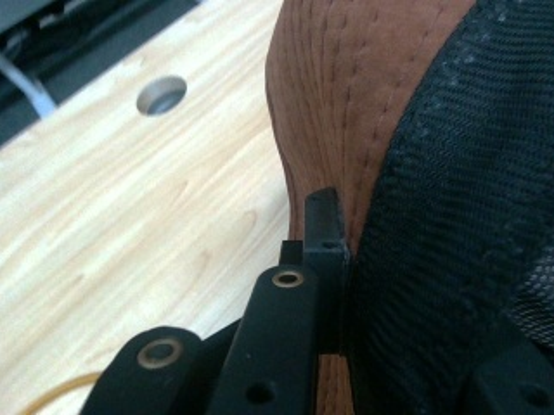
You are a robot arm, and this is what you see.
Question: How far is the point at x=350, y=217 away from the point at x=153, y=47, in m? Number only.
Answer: 0.387

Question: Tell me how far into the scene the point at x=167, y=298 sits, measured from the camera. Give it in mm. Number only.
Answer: 253

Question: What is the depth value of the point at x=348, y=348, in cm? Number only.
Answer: 8.2

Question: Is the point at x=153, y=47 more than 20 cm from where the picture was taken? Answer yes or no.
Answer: yes

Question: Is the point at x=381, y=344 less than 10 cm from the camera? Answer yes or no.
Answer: yes

